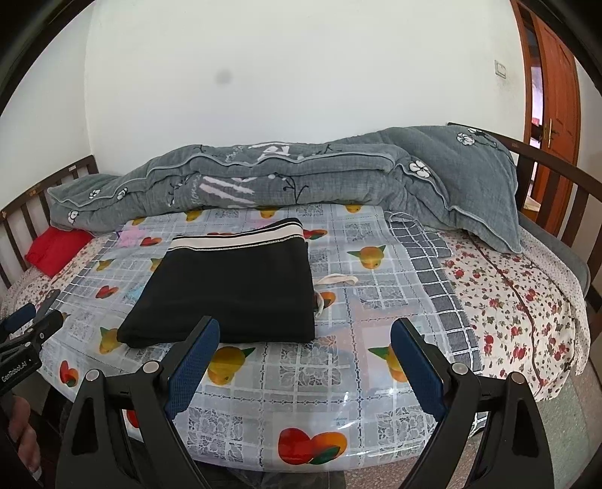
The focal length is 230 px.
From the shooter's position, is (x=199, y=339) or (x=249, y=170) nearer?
(x=199, y=339)

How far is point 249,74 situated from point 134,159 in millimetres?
691

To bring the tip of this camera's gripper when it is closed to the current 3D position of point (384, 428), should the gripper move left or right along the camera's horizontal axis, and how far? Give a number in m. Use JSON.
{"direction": "right", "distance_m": 0.096}

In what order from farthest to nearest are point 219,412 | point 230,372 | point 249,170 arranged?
point 249,170, point 230,372, point 219,412

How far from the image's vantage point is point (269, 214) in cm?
65.1

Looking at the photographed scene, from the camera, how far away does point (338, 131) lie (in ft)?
2.578

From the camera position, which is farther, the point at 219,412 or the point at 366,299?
the point at 366,299

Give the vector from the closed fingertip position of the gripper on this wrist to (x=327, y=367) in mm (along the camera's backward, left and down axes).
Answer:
(-149, -27, 108)

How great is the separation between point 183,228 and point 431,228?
2.374 feet

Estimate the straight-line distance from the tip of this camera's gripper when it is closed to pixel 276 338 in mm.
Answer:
194

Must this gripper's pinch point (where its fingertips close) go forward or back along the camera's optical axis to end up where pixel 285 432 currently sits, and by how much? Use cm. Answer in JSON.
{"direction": "forward", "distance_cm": 9.3}

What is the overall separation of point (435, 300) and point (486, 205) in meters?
0.331

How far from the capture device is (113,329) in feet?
1.031

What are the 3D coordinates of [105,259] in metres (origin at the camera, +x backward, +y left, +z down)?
(-0.521, 0.619, 0.010)

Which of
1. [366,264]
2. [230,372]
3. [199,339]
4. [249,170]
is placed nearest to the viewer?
[199,339]

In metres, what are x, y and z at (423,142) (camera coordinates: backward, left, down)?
(-0.610, -0.379, -0.364)

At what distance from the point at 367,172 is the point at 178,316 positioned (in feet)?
1.807

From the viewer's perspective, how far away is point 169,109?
728mm

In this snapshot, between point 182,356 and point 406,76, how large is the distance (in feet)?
3.363

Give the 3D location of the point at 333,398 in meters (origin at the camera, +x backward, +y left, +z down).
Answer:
(-0.248, -0.035, 0.176)

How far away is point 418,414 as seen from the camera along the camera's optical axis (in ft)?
0.723

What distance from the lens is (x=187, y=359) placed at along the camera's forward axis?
0.075 meters

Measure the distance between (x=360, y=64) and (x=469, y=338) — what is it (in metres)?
0.911

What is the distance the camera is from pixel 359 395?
24.8 centimetres

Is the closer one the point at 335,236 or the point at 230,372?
the point at 230,372

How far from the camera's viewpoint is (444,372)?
0.066m

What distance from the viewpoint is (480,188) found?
0.461m
